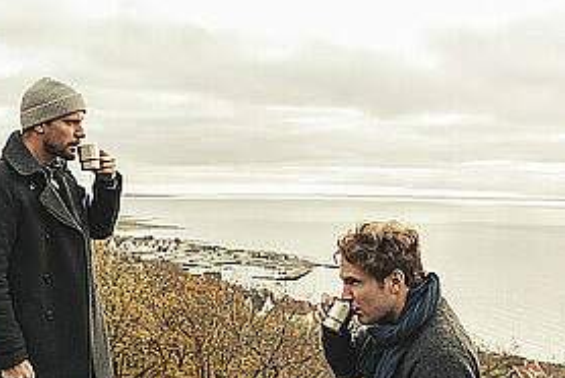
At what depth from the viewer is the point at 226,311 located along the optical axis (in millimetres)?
10560

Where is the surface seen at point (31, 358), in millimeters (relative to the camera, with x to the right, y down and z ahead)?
(-1170, 792, 3418)

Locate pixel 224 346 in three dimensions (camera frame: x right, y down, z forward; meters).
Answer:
(-0.80, 2.17, 10.18)

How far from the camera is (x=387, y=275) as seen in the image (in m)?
2.96

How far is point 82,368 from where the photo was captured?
3511 millimetres

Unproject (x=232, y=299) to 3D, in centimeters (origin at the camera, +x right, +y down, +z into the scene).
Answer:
(-73, 163, 1088)

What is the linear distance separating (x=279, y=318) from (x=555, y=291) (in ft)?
129

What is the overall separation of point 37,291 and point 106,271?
6871mm

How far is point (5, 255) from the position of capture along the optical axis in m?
3.35

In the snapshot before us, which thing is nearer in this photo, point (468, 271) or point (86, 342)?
point (86, 342)

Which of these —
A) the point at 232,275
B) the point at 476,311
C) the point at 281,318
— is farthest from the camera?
the point at 476,311

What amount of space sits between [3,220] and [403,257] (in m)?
1.79

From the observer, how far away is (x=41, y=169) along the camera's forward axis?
354cm

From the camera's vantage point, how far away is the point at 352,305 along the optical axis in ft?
10.2

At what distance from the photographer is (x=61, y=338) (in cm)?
349

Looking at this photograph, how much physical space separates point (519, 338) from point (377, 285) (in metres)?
27.8

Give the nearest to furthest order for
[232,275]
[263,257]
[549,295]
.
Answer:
[232,275] < [263,257] < [549,295]

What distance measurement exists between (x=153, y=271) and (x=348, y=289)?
803 centimetres

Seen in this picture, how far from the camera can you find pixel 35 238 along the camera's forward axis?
3461 mm

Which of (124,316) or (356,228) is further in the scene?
(124,316)

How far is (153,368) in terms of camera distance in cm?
956

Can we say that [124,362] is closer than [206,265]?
Yes

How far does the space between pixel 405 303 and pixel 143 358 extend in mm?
7178
